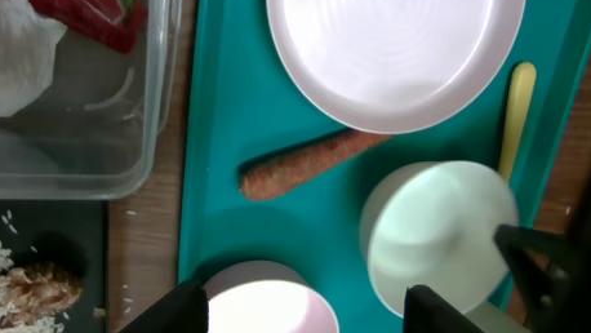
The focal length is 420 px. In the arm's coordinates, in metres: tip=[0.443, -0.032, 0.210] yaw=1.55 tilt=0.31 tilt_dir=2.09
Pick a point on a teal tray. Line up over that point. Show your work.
Teal tray: pixel (252, 118)
Going straight down, the gripper lands at: (226, 114)
Offset right in the picture ≈ 0.018 m
Offset up in the picture ≈ -0.004 m
Picture right, in the arm's axes = (cos(yaw), sin(yaw)) = (cos(1.55), sin(1.55)) = (0.021, 1.000)
Picture up, in the arm's axes = (-sin(yaw), cos(yaw)) = (-1.000, 0.021)
Move = offset right × picture right + offset up × picture up = 0.018 × (0.021, 1.000) + (-0.004) × (-1.000, 0.021) = (0.004, 0.018) m
Target = tip + move = (0.443, -0.032) + (0.004, 0.018) = (0.447, -0.014) m
Length of the move = √(0.004² + 0.018²) = 0.018 m
Lined up to begin with (within 0.02 m)? 0.018 < 0.02, so yes
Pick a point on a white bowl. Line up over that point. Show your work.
White bowl: pixel (439, 205)
Going straight down, the gripper lands at: (226, 114)
Offset right in the picture ≈ 0.155 m
Offset up in the picture ≈ -0.072 m
Picture right, in the arm's axes = (cos(yaw), sin(yaw)) = (cos(1.55), sin(1.55)) = (0.021, 1.000)
Picture up, in the arm's axes = (-sin(yaw), cos(yaw)) = (-1.000, 0.021)
Move = offset right × picture right + offset up × picture up = 0.155 × (0.021, 1.000) + (-0.072) × (-1.000, 0.021) = (0.075, 0.153) m
Target = tip + move = (0.443, -0.032) + (0.075, 0.153) = (0.518, 0.121) m
Length of the move = √(0.075² + 0.153²) = 0.170 m
Lined up to begin with (within 0.02 m)? 0.170 ≥ 0.02, so no
